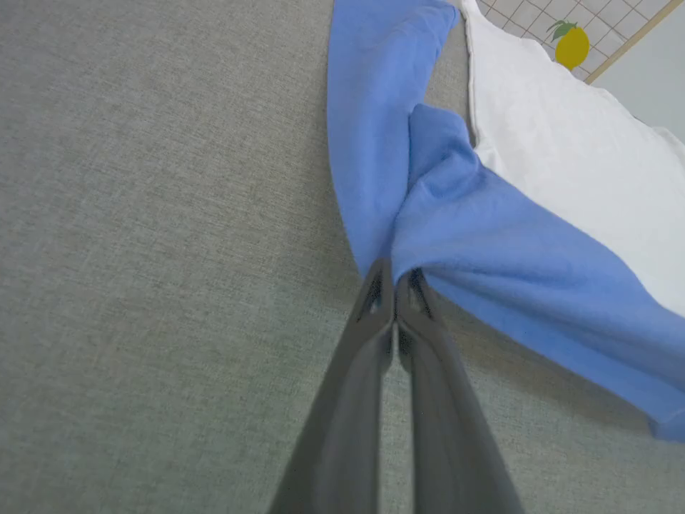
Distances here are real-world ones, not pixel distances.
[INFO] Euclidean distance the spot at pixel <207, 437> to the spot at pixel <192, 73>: 17.8 cm
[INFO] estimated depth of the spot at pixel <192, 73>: 19.2 cm
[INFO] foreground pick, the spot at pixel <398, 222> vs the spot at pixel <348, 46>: The spot at pixel <398, 222>
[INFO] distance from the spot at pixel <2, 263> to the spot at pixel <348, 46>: 21.2 cm
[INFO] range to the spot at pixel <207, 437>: 13.6 cm
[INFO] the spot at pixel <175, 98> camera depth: 18.3 cm
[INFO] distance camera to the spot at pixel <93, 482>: 12.3 cm
